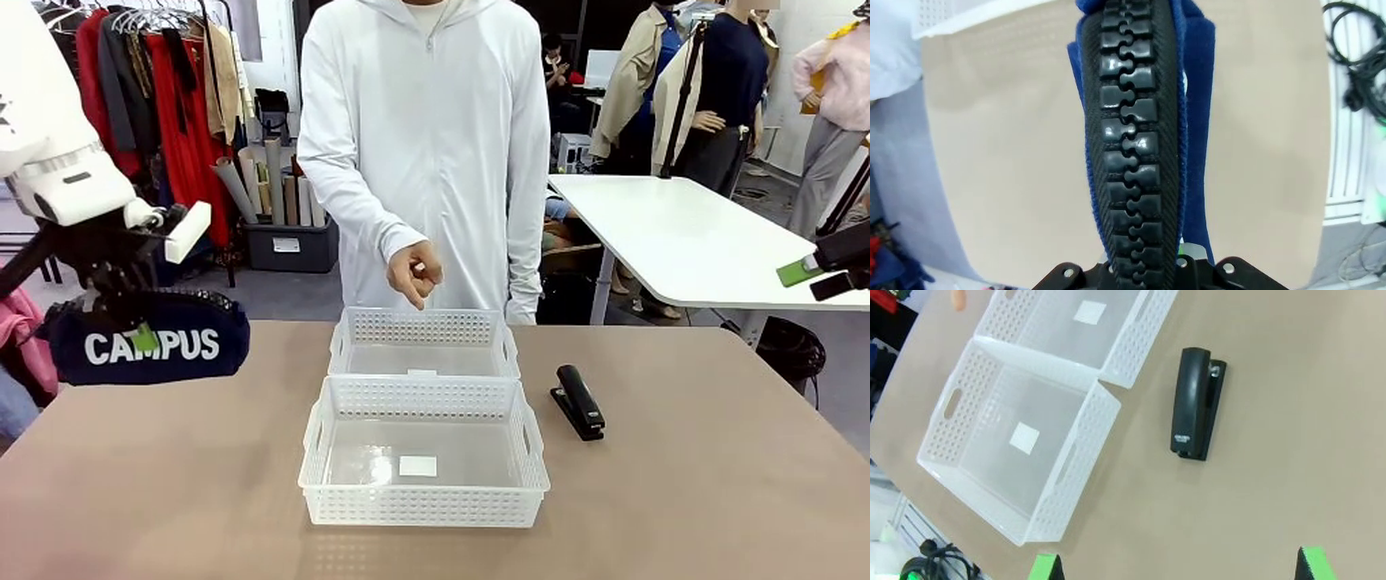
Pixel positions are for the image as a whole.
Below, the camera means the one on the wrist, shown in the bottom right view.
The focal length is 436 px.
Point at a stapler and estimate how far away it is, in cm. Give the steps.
Position in the image: (1195, 403)
Opposite edges: (1184, 457), (1206, 351)
Span in the image = sqrt((1206 - 1184)^2 + (457 - 351)^2) = 108 px
True span ≈ 11.4 cm
Depth = focal length * true span / span in the image = 436 * 11.4 / 108 = 46.0 cm
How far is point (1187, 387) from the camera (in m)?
0.449
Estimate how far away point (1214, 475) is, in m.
0.464
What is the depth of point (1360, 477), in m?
0.397
